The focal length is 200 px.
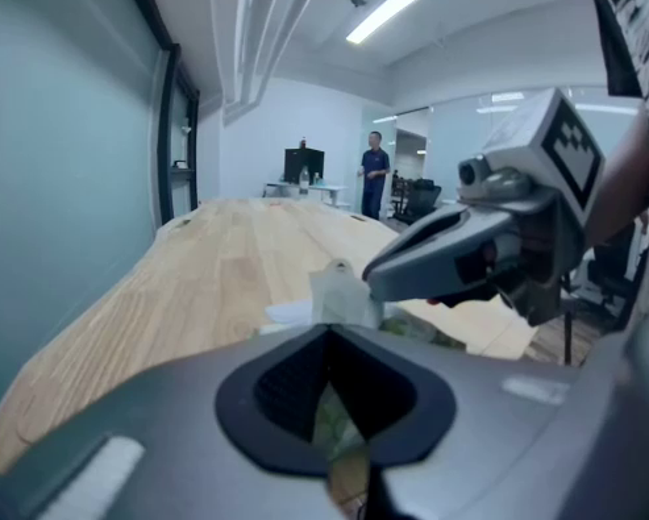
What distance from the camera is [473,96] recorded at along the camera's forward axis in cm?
196.4

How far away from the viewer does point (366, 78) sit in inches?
117.79

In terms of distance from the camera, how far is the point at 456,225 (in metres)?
0.12

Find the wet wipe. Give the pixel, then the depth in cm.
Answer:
[335,290], 12.2 cm

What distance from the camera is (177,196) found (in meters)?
1.51

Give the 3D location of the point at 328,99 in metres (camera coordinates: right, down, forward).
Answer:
(0.069, -2.930, 2.919)

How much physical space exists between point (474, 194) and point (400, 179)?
14.682 feet

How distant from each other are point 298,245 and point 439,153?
3602 mm

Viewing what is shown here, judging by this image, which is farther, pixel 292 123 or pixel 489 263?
pixel 292 123

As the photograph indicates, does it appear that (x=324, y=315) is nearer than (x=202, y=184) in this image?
Yes

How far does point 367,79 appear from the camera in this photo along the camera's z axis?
3.01 meters

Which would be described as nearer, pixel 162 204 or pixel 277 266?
pixel 277 266

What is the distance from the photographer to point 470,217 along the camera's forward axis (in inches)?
4.52

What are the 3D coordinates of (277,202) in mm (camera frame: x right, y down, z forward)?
(-289, -347, 1144)

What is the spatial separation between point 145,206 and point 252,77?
187.8 centimetres

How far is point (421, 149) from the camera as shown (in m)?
3.58

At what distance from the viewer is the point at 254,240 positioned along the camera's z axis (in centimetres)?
49.3

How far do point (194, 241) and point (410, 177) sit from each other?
178.79 inches
